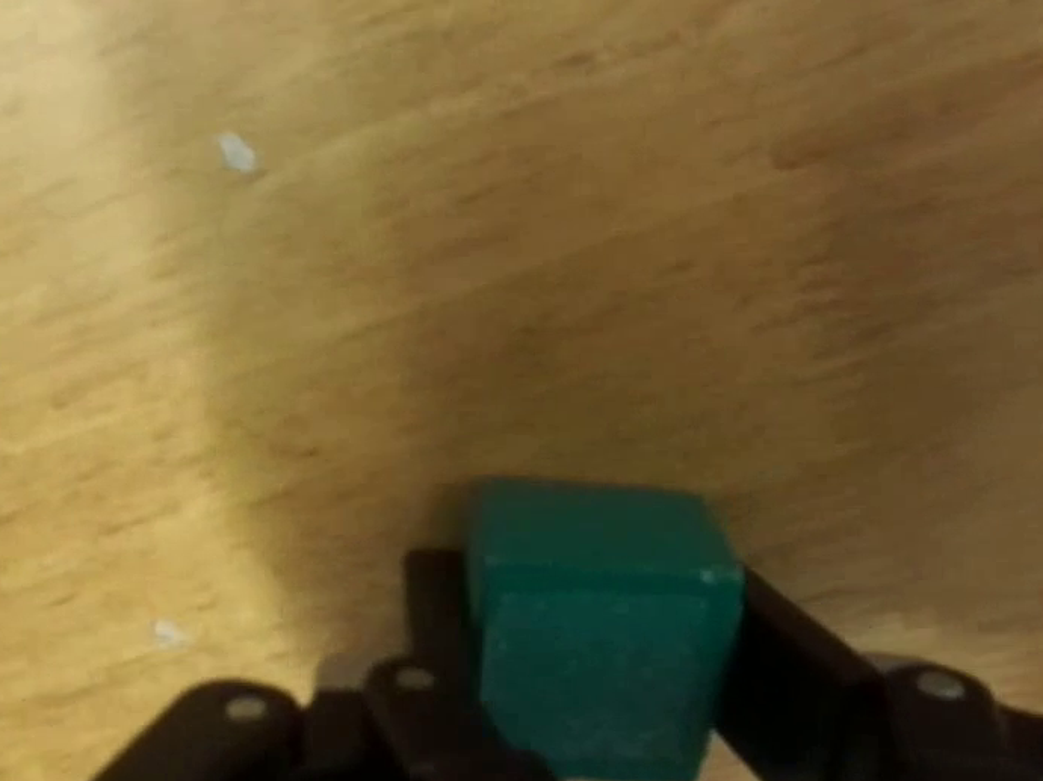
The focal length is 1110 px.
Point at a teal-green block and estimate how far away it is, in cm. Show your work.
Pixel: (605, 682)
Endpoints: (587, 780), (610, 485)
Size in pixels = √((610 - 587)² + (780 - 485)²) = 296 px
True size ≈ 4.0 cm
Distance = focal length · true size / size in pixels = 1110 · 4.0 / 296 = 15.0 cm
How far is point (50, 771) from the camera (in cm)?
18.9
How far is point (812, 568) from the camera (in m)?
0.16
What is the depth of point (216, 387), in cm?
15.4
